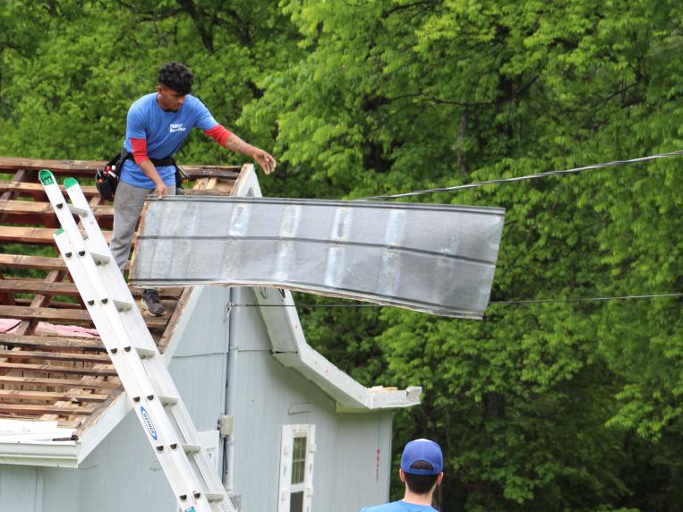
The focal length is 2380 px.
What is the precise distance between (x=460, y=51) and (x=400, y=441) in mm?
13528

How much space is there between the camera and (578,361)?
3610cm

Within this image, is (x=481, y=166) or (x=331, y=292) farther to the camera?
(x=481, y=166)

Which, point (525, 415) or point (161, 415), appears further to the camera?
point (525, 415)

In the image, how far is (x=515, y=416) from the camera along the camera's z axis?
4351cm

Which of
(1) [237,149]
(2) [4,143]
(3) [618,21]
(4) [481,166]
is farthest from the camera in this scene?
(2) [4,143]

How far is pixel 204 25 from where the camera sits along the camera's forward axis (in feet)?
160

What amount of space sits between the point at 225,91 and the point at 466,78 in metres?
9.35

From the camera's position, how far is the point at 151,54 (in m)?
46.8

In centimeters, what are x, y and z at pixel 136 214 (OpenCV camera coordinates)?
(-158, -32, 1833)

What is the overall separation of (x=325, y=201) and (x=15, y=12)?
3660 cm

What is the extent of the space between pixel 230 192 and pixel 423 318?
17.1 m

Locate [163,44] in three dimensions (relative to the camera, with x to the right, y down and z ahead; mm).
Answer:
(-3694, -4390, 49402)

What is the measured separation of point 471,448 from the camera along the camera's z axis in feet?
150

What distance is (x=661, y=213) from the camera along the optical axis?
3196 cm

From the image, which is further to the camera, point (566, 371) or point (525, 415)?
point (525, 415)

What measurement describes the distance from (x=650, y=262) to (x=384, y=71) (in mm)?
5283

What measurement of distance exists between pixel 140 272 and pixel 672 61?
62.4ft

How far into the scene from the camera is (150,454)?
19.2 m

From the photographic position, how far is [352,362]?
1794 inches

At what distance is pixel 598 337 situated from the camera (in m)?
34.2

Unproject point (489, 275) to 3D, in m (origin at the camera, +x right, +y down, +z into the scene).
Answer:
(0.78, 0.10, 12.56)

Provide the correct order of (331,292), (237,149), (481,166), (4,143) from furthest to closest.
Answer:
(4,143), (481,166), (237,149), (331,292)
